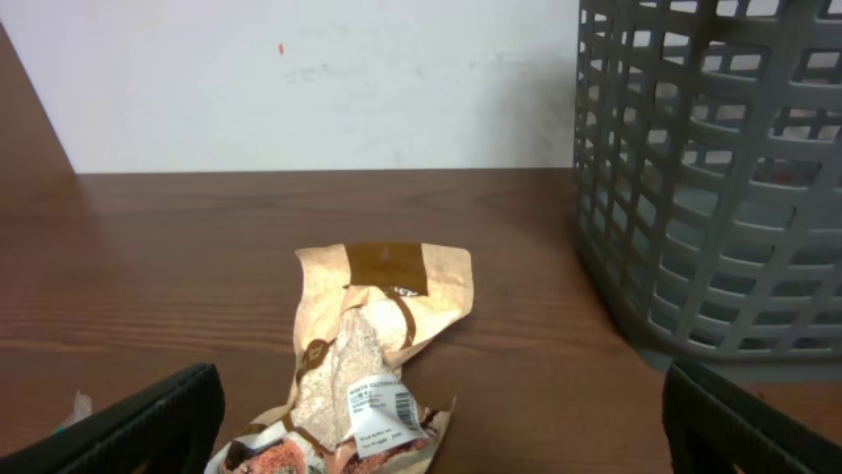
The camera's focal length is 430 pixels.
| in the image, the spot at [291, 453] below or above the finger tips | below |
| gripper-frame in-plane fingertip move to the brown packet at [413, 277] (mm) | 8 to the left, 103 down |
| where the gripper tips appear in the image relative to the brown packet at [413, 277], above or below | below |
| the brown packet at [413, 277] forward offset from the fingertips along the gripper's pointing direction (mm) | 216 |
